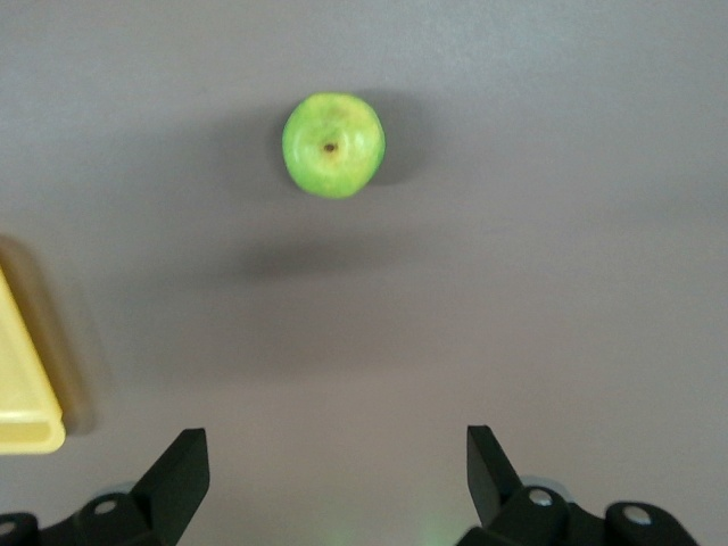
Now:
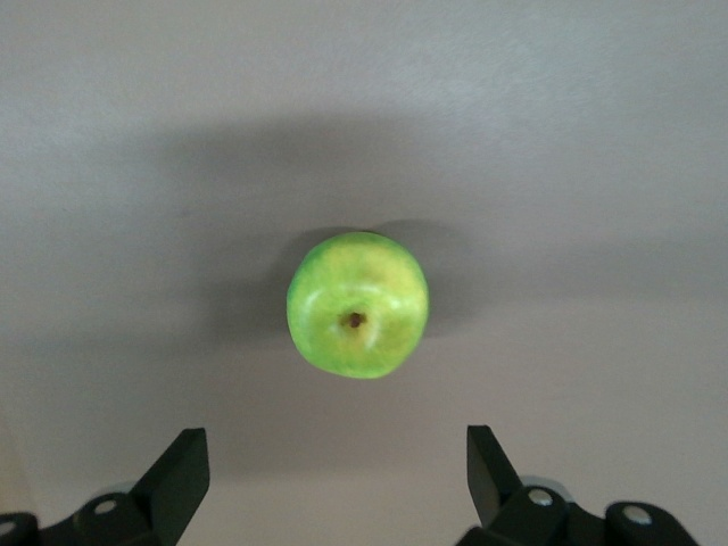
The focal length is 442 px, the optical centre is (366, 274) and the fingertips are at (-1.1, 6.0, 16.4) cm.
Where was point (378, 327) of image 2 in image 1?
[345, 149]
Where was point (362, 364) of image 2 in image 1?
[336, 179]
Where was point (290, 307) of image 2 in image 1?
[284, 140]
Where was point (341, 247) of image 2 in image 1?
[318, 95]
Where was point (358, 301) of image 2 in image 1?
[331, 130]
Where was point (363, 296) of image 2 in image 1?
[334, 126]
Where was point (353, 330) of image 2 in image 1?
[328, 154]
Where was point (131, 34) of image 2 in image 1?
out of view
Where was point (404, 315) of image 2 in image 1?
[363, 140]
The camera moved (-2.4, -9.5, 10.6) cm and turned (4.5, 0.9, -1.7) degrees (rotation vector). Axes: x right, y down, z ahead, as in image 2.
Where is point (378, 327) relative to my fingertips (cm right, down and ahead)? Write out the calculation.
Match in image 1: (345, 149)
Lens distortion: small
With the camera's turn undone = (345, 149) rotated by (-4.5, -0.9, 1.7) degrees = (342, 185)
Shift in y = 185 - 327 = -142 px
Pixels from centre = 185 - 274 = -89 px
Depth = (focal length · move down - pixels from centre · move ahead) / shift = (442 · (-9.5) - (-89) · 10.6) / (-142) = (-4199 - (-943.4)) / (-142) = -3255.6 / (-142) = 22.9 cm
Right of the camera = (x - centre x) · depth / focal length = (378 - 366) · 22.9 / 442 = 0.6 cm
Down from the camera = (y - centre y) · depth / focal length = (327 - 274) · 22.9 / 442 = 2.7 cm
Offset = (right, down, depth) - fingertips = (0.6, 2.7, 22.9) - (-1.1, 6.0, 16.4) = (1.7, -3.3, 6.5) cm
Between the fingers? no
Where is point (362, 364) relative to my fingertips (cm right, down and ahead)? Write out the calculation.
Match in image 1: (336, 179)
Lens distortion: small
With the camera's turn undone = (336, 179) rotated by (-4.5, -0.9, 1.7) degrees = (332, 214)
Shift in y = 214 - 364 = -150 px
Pixels from centre = 214 - 274 = -60 px
Depth = (focal length · move down - pixels from centre · move ahead) / shift = (442 · (-9.5) - (-60) · 10.6) / (-150) = (-4199 - (-636)) / (-150) = -3563 / (-150) = 23.8 cm
Right of the camera = (x - centre x) · depth / focal length = (362 - 366) · 23.8 / 442 = -0.2 cm
Down from the camera = (y - centre y) · depth / focal length = (364 - 274) · 23.8 / 442 = 4.8 cm
Offset = (right, down, depth) - fingertips = (-0.2, 4.8, 23.8) - (-1.1, 6.0, 16.4) = (0.9, -1.2, 7.4) cm
Between the fingers? no
